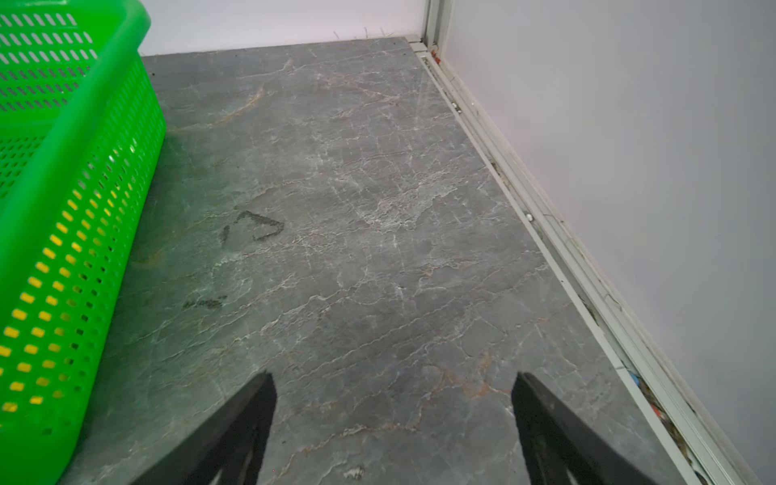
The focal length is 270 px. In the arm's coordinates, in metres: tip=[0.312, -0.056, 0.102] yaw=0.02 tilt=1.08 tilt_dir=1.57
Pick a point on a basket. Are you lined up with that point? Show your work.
Basket: pixel (82, 122)
Where the gripper would land if lowered straight down: (384, 410)
Gap right in the picture: about -0.166 m
Gap up in the picture: about 0.119 m
Picture right, in the arm's axes = (cos(yaw), sin(yaw)) = (cos(0.02), sin(0.02)) = (1.000, 0.020)
Picture up, in the arm's axes = (-sin(yaw), cos(yaw)) = (-0.020, 1.000)
Move = gap right * picture right + gap up * picture up = -0.166 * (1.000, 0.020) + 0.119 * (-0.020, 1.000) = (-0.168, 0.116) m
Target = tip + move = (0.312, -0.056) + (-0.168, 0.116) = (0.144, 0.060) m
Distance to move = sqrt((-0.168)^2 + 0.116^2) = 0.204 m
Lined up (within 0.02 m)? 0.204 >= 0.02, so no
